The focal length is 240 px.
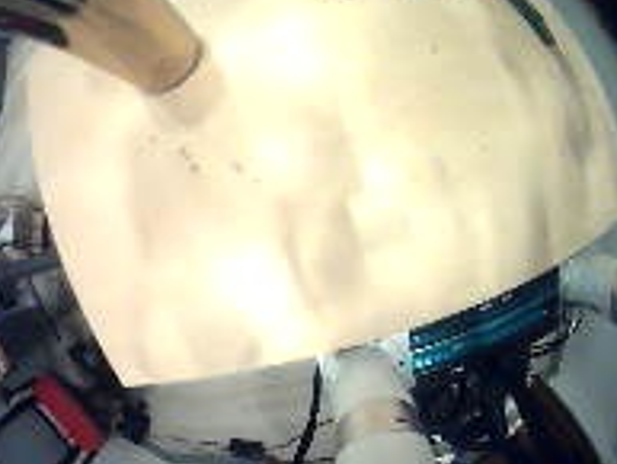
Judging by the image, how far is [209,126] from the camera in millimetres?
261

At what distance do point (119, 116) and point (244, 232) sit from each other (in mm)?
249

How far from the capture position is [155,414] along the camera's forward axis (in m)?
1.063

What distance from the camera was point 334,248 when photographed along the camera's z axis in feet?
0.899

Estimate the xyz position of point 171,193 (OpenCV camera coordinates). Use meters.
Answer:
(-0.167, -0.054, 0.268)

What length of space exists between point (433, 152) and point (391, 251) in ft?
0.405

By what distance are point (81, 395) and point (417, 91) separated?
1.846 metres

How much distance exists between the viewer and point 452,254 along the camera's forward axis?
27.4 centimetres

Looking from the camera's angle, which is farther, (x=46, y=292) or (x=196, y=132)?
(x=46, y=292)

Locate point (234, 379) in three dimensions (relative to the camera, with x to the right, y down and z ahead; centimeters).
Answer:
(-35.4, 75.9, 104.0)

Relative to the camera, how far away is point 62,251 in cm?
27.1

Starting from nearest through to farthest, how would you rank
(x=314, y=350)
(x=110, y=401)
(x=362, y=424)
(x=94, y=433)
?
(x=362, y=424) → (x=314, y=350) → (x=94, y=433) → (x=110, y=401)

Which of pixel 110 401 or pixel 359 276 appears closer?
pixel 359 276

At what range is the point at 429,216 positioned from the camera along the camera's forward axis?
27.1 centimetres

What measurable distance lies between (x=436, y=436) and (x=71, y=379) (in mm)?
2094

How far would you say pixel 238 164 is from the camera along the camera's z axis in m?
0.266

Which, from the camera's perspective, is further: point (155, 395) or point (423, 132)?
point (155, 395)

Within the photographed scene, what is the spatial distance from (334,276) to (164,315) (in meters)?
0.239

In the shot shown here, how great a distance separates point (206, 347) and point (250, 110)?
1.027 feet

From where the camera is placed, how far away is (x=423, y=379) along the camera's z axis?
1.113 feet

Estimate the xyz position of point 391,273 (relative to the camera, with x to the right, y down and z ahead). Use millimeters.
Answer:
(98, 46, 276)

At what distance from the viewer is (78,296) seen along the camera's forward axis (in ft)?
0.914

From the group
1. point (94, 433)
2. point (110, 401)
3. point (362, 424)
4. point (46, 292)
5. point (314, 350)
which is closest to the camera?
point (362, 424)
